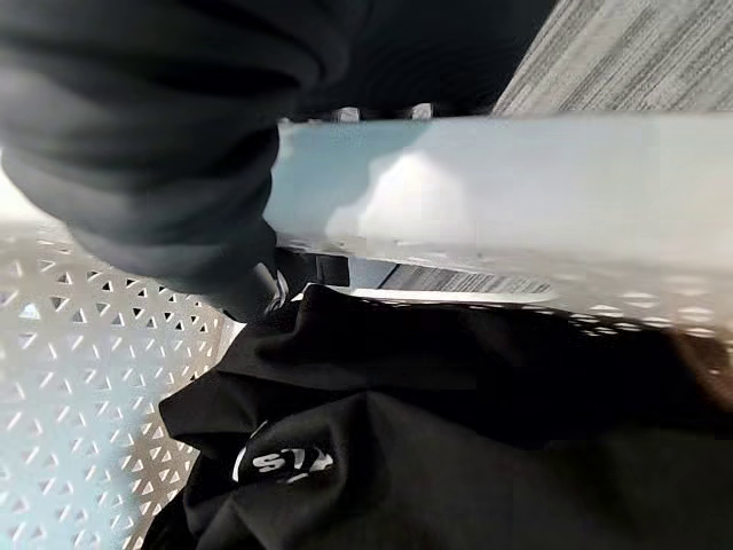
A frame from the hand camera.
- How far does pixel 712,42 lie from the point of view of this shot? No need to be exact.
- 50 centimetres
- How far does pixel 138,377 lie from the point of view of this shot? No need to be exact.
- 20 centimetres
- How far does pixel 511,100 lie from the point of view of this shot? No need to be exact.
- 73 centimetres
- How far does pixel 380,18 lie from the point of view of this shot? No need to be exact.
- 6 centimetres
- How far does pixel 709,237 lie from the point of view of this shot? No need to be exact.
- 6 centimetres
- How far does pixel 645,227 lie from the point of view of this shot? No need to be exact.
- 6 centimetres
